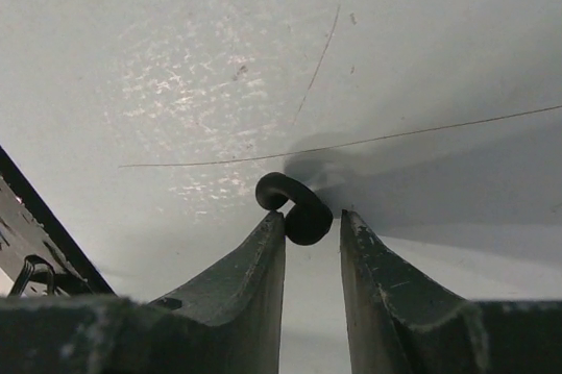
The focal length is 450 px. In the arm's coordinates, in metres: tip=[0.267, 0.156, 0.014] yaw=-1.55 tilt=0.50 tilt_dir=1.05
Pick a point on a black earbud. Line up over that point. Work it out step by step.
Black earbud: pixel (278, 188)
Going straight down, the gripper lands at: (312, 220)
Gap right in the picture ≈ -0.012 m
Gap up in the picture ≈ 0.010 m
Picture right, in the arm's axes = (cos(yaw), sin(yaw)) = (cos(-1.55), sin(-1.55)) = (0.021, -1.000)
Picture up, in the arm's axes = (-sin(yaw), cos(yaw)) = (1.000, 0.021)
Move = gap right · picture right + gap up · picture up = -0.012 · (0.021, -1.000) + 0.010 · (1.000, 0.021) = (0.010, 0.012) m
New position = tip + move = (0.267, 0.156) + (0.010, 0.012) = (0.277, 0.168) m
Distance to move = √(0.010² + 0.012²) = 0.016 m
Lined up already (within 0.02 m)? 0.016 < 0.02, so yes
